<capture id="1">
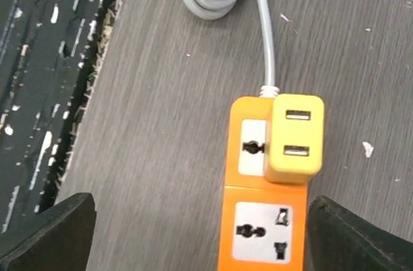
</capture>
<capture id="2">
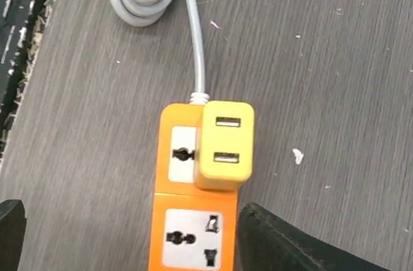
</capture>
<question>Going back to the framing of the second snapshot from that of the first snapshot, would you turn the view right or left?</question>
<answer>Right</answer>
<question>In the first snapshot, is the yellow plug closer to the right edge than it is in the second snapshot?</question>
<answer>Yes</answer>
